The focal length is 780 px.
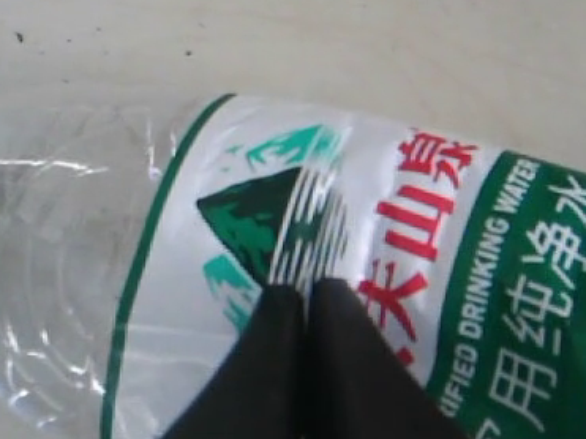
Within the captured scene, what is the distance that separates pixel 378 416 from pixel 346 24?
4.67 inches

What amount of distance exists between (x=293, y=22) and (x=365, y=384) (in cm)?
11.8

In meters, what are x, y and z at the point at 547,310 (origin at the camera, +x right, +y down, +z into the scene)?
(0.033, 0.012, 0.104)

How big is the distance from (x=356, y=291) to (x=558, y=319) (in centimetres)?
2.8

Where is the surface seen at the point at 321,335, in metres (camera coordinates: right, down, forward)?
(0.004, 0.015, 0.102)

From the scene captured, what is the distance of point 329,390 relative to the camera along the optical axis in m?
0.09

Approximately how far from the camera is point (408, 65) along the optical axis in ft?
0.57

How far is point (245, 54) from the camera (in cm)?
19.0

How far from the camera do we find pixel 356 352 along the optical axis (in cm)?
9.6

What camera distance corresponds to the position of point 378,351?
96 millimetres

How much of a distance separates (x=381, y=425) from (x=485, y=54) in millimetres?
110

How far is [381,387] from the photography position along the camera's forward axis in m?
0.09

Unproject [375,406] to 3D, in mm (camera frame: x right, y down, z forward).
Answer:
(9, 20, 85)

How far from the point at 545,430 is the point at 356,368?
0.03 meters

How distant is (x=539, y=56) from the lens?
165 mm

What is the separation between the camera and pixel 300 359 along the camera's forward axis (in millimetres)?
99

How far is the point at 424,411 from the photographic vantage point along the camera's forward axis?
0.277 feet
